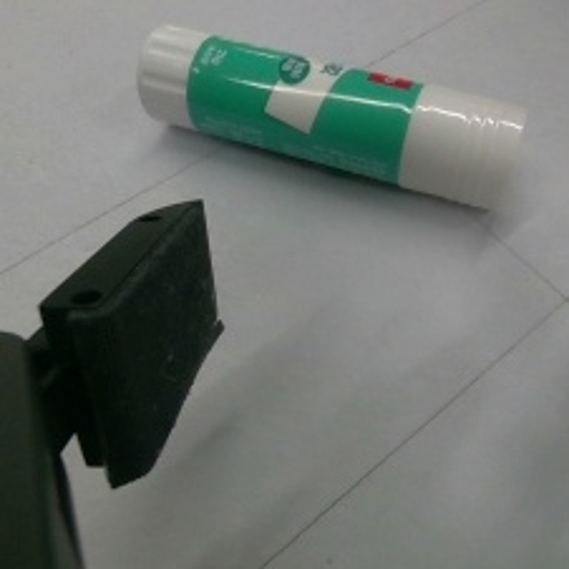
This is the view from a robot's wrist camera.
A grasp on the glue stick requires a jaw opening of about 24 mm.
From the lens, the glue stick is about 128 mm away.
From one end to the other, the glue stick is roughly 96 mm.
